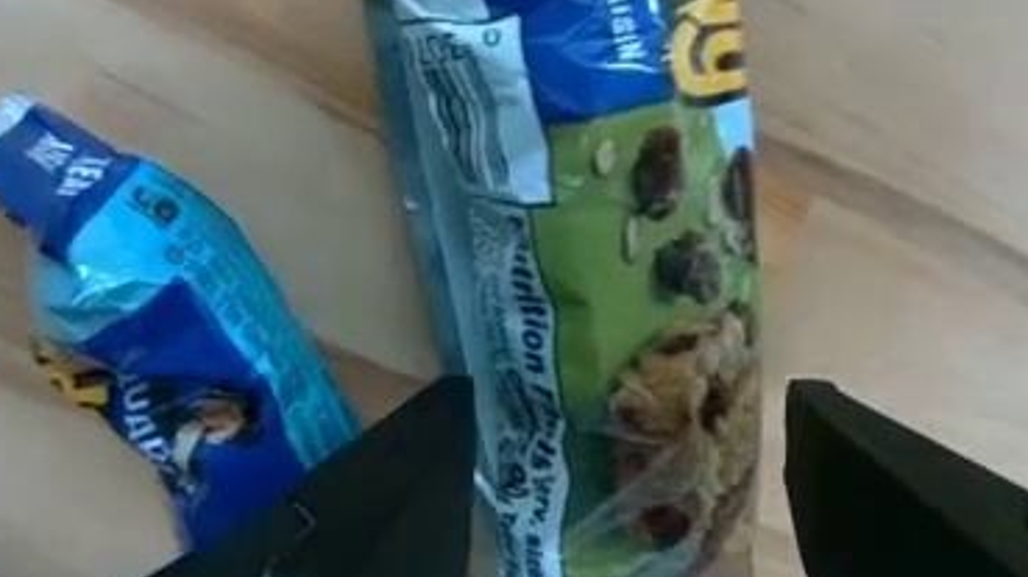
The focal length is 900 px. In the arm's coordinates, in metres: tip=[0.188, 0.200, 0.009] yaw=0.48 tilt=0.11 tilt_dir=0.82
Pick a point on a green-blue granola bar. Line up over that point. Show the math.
Green-blue granola bar: at (583, 252)
Going straight down, the gripper lands at: (632, 418)
Offset right in the image ≈ -0.008 m
Offset up in the image ≈ 0.027 m
Image right, in the arm's axes = (cos(yaw), sin(yaw)) = (cos(0.48), sin(0.48)) = (0.887, 0.462)
Image up, in the arm's axes = (-sin(yaw), cos(yaw)) = (-0.462, 0.887)
Move = offset right * image right + offset up * image up = -0.008 * (0.887, 0.462) + 0.027 * (-0.462, 0.887) = (-0.020, 0.020) m
New position = tip + move = (0.188, 0.200) + (-0.020, 0.020) = (0.168, 0.220) m
Distance to move = sqrt((-0.020)^2 + 0.020^2) = 0.028 m
Already lined up (within 0.02 m)? 0.028 >= 0.02, so no
